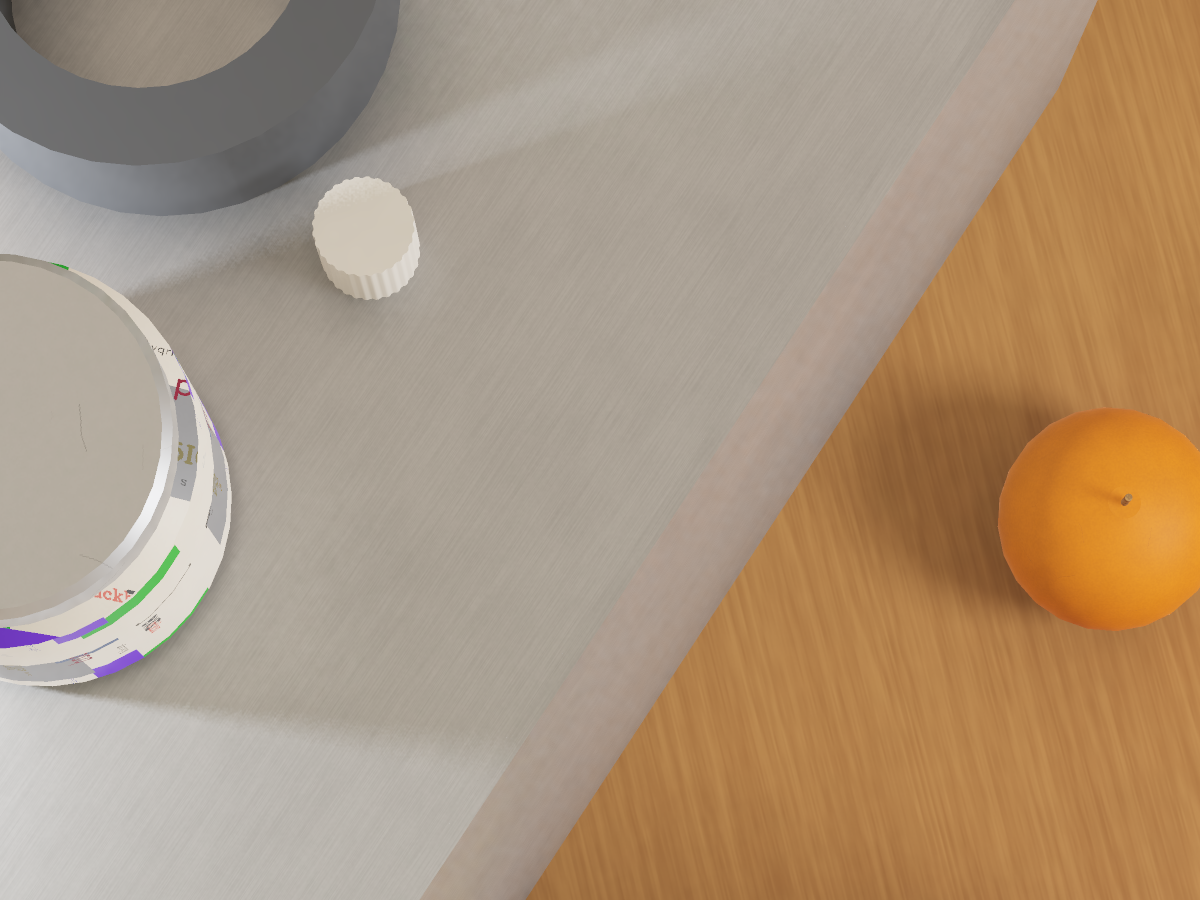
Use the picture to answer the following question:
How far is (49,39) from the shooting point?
88.6 cm

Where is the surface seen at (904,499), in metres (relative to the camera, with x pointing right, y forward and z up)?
(0.107, 1.294, -0.017)

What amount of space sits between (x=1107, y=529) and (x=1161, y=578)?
2.6 cm

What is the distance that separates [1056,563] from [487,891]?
269 mm

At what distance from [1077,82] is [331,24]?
53.8 cm

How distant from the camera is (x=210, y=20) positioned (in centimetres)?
88.7

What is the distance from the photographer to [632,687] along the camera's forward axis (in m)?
1.112

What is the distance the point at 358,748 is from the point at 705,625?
43.9cm

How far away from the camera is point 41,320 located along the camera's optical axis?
2.541 ft

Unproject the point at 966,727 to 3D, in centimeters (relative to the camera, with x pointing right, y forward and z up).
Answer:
(12.7, 128.0, -9.6)

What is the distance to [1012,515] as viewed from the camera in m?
1.242

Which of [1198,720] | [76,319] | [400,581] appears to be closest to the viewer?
[76,319]

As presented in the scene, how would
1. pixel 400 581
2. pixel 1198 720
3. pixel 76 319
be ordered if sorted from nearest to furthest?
pixel 76 319, pixel 400 581, pixel 1198 720

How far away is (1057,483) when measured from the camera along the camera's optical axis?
1.230 metres

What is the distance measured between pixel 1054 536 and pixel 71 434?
528 millimetres

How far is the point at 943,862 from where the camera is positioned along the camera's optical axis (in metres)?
1.272

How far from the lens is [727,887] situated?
4.167ft

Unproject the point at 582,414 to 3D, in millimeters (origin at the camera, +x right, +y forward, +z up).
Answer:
(-4, 870, 8)

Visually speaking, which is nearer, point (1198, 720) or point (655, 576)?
point (655, 576)

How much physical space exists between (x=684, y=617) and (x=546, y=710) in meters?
0.285

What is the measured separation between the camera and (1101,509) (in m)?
1.223

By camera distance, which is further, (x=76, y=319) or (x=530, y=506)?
(x=530, y=506)

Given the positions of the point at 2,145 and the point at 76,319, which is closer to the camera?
the point at 76,319
